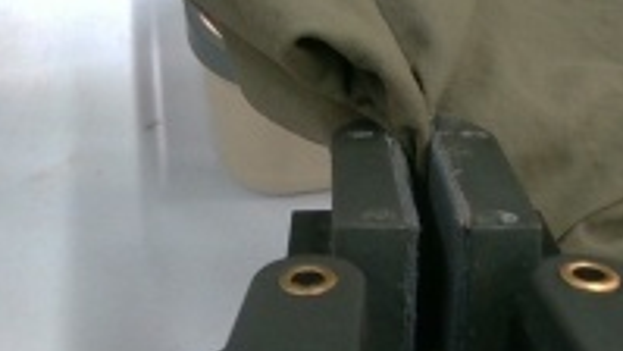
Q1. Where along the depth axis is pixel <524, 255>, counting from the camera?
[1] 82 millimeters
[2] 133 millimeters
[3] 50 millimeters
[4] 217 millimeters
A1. [1]

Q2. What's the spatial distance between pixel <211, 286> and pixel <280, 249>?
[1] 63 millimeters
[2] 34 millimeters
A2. [2]

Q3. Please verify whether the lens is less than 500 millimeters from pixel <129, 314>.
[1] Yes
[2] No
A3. [1]

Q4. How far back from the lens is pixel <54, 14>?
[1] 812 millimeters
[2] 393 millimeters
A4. [2]

